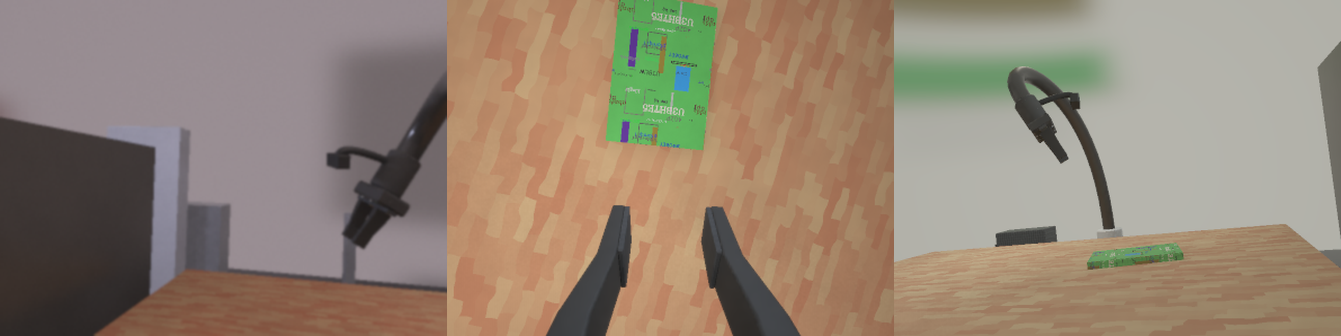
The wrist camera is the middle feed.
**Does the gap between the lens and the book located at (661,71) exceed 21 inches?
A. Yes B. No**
B.

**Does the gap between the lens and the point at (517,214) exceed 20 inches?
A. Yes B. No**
B.

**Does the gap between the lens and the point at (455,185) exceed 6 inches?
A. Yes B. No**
A.

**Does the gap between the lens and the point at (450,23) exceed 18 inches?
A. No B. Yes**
A.

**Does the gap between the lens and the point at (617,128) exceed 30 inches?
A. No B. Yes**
A.

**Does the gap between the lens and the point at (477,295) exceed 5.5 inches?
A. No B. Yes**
B.

